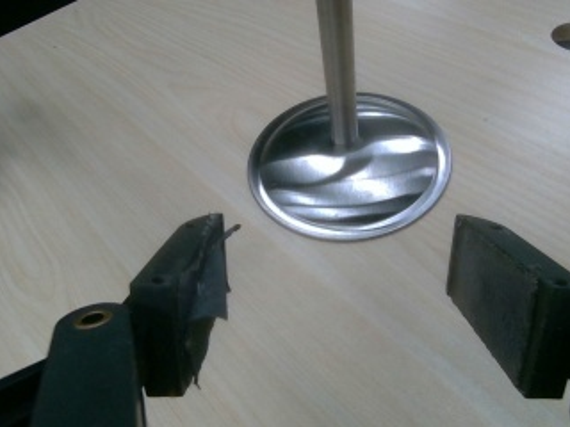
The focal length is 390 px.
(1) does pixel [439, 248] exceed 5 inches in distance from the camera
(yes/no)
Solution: Yes
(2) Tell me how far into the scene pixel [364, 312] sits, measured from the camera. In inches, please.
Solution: Maybe 8.6 inches.
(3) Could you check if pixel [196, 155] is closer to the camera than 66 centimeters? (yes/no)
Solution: Yes
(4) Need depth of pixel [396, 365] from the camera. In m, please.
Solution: Pixel [396, 365] sits about 0.200 meters away.
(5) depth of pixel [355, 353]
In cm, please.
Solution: Maybe 20.7 centimeters.
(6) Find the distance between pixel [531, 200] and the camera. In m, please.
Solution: About 0.243 meters from the camera.
